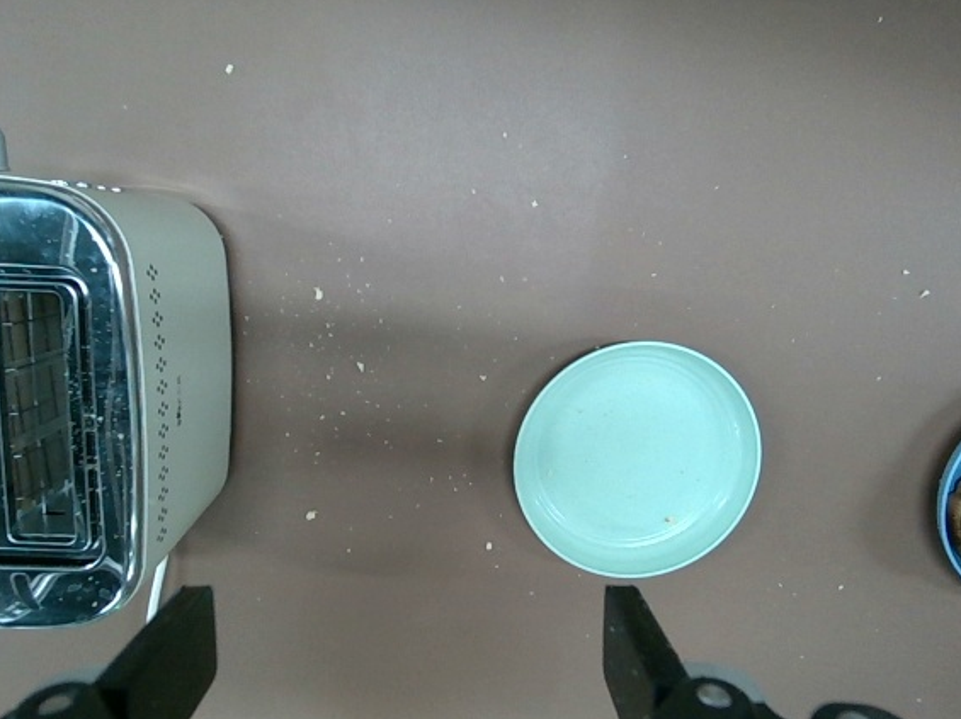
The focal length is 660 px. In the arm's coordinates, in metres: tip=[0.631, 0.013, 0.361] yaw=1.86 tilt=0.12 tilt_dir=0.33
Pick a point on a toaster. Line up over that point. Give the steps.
Toaster: pixel (67, 322)
Where the gripper would land: (437, 332)
Offset right in the image ≈ -0.185 m
Offset up in the image ≈ 0.044 m
Image right, in the arm's axes = (cos(yaw), sin(yaw)) = (cos(1.86), sin(1.86)) = (-0.285, 0.958)
Image up, in the arm's axes = (-sin(yaw), cos(yaw)) = (-0.958, -0.285)
Move = offset right × image right + offset up × image up = -0.185 × (-0.285, 0.958) + 0.044 × (-0.958, -0.285) = (0.011, -0.190) m
Target = tip + move = (0.631, 0.013) + (0.011, -0.190) = (0.642, -0.177) m
Length of the move = √(0.011² + (-0.190)²) = 0.190 m
Already lined up (within 0.02 m)? 0.190 ≥ 0.02, so no
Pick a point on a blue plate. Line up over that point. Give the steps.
Blue plate: pixel (638, 446)
Where the gripper would land: (437, 332)
Offset right in the image ≈ 0.162 m
Offset up in the image ≈ -0.096 m
Image right, in the arm's axes = (cos(yaw), sin(yaw)) = (cos(1.86), sin(1.86)) = (-0.285, 0.958)
Image up, in the arm's axes = (-sin(yaw), cos(yaw)) = (-0.958, -0.285)
Move = offset right × image right + offset up × image up = 0.162 × (-0.285, 0.958) + (-0.096) × (-0.958, -0.285) = (0.046, 0.183) m
Target = tip + move = (0.631, 0.013) + (0.046, 0.183) = (0.677, 0.196) m
Length of the move = √(0.046² + 0.183²) = 0.189 m
Already lined up (within 0.02 m)? 0.189 ≥ 0.02, so no
